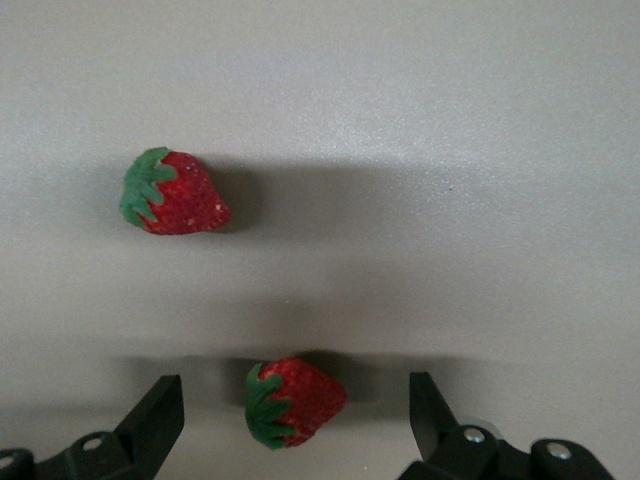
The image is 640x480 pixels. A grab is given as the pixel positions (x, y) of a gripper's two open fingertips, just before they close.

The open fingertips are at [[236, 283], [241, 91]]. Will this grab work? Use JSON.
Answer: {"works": false, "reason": "slips"}

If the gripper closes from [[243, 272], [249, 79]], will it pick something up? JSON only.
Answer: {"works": false, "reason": "slips"}

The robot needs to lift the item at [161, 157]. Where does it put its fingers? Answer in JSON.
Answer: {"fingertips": [[179, 118], [188, 260]]}

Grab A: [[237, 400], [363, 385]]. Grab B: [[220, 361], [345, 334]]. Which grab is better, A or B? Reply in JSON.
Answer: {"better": "A", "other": "slips"}

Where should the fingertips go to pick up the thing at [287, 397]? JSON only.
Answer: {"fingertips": [[225, 370], [372, 403]]}

